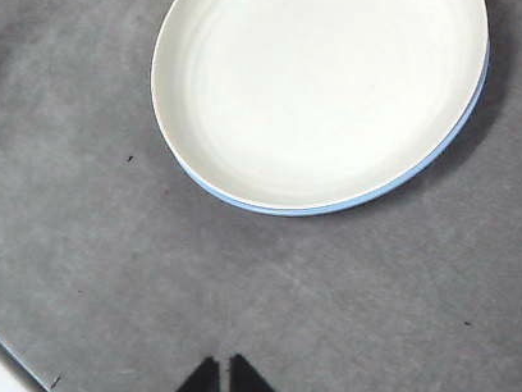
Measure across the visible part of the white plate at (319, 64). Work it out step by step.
Real span: about 20.4 cm
Edge pixels: (151, 73), (486, 73)
Span in pixels = 486 - 151 = 335 px
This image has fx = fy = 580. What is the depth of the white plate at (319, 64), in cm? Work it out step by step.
Depth = focal length * real span / span in pixels = 580 * 20.4 / 335 = 35.3 cm
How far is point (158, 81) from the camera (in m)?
0.383
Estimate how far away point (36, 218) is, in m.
0.416
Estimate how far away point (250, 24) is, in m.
0.400
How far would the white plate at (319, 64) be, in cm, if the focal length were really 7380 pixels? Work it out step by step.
Depth = focal length * real span / span in pixels = 7380 * 20.4 / 335 = 449.4 cm
